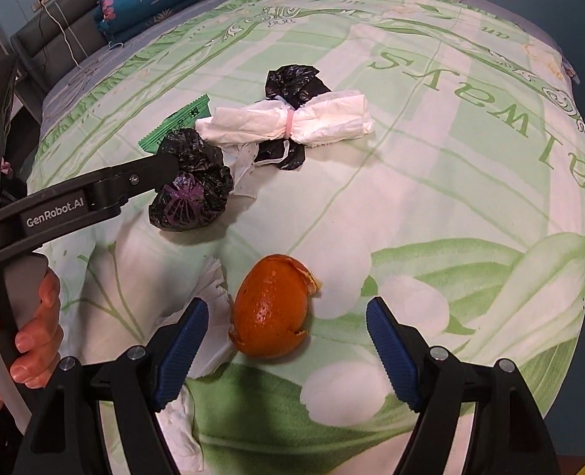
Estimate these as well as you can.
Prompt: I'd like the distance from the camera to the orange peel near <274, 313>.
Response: 132 millimeters.

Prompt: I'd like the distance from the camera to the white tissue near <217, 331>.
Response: 148 millimeters.

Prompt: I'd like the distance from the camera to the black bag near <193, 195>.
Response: 170 millimeters.

